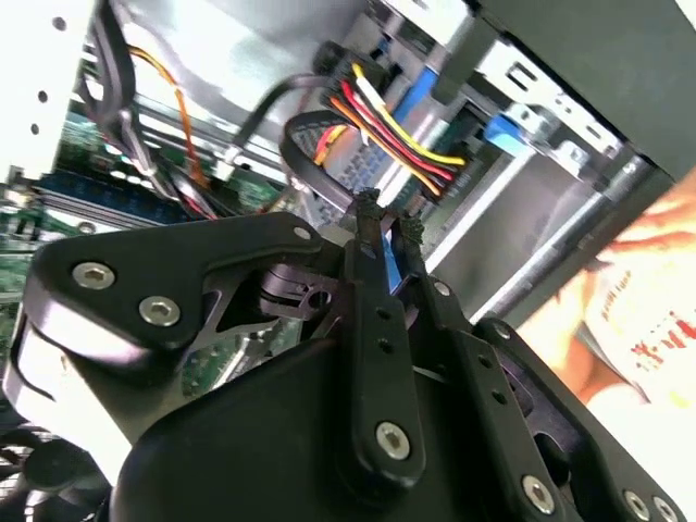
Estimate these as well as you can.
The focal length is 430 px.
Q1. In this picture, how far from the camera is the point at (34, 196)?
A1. 10 in.

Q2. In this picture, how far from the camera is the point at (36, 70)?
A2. 4 in.

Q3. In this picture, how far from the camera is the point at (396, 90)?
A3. 8 in.

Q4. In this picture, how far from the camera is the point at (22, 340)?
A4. 3 in.

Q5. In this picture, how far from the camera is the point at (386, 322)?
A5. 3 in.

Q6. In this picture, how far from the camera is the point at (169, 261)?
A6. 3 in.

